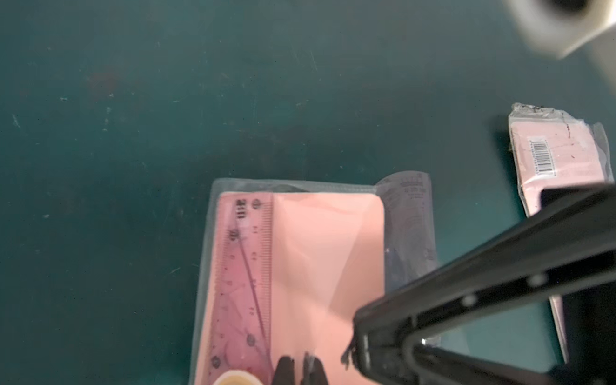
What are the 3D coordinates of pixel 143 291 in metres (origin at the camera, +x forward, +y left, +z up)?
(0.139, 0.076, -0.042)

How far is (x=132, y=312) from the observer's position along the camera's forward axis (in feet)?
0.446

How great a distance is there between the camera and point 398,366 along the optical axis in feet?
0.297

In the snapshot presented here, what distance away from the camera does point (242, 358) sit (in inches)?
3.84

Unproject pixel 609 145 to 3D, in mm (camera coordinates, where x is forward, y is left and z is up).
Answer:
(272, -254, 37)

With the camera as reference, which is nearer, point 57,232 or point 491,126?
point 57,232

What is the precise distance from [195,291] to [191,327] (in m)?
0.015

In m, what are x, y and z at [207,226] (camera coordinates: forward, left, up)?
(0.155, 0.051, -0.016)

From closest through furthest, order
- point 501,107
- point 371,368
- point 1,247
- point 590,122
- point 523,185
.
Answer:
1. point 371,368
2. point 1,247
3. point 523,185
4. point 501,107
5. point 590,122

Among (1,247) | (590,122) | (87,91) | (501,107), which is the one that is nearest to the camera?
(1,247)

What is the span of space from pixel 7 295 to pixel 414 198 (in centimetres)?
20.8

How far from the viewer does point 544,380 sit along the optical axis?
0.080m

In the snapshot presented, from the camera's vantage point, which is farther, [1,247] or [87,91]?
[87,91]

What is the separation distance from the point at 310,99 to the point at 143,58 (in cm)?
9.4

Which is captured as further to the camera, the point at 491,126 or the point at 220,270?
the point at 491,126

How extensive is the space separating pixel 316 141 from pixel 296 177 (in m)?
0.025

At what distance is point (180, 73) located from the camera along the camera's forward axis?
0.170m

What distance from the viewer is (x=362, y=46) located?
8.45 inches

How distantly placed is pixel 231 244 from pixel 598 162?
283 mm

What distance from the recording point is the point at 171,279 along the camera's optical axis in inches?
5.67

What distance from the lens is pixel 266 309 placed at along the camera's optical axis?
0.329ft

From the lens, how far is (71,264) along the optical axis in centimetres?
13.3

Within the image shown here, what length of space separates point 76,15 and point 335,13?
0.495 feet
